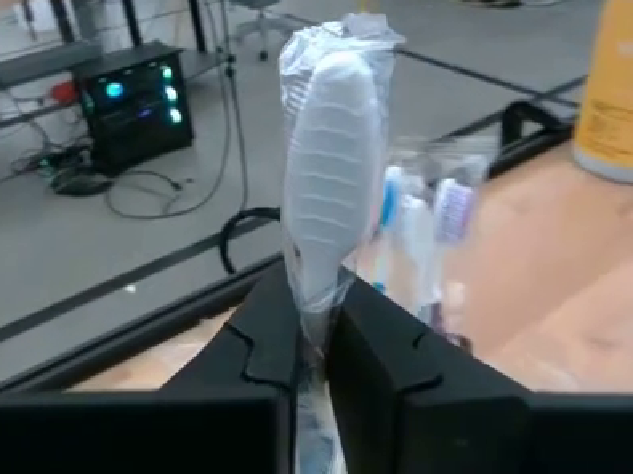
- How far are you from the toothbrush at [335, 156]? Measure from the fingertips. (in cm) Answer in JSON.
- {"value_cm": 3.9}
